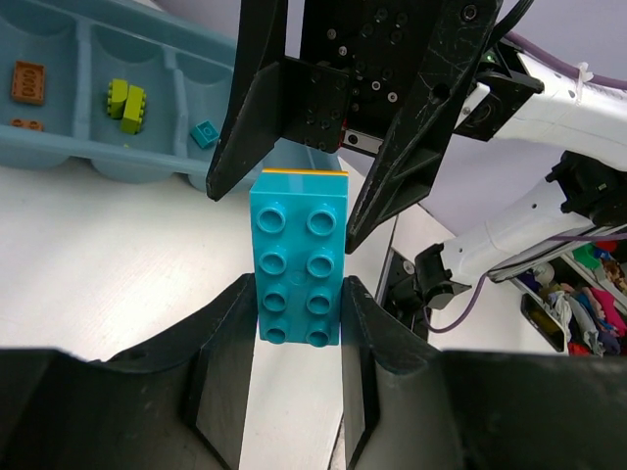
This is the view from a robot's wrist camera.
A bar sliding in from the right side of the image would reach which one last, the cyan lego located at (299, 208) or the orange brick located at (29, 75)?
The orange brick.

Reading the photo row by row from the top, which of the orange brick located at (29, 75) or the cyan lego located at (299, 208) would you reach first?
The orange brick.

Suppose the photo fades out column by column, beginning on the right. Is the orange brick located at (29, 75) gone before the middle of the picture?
No.

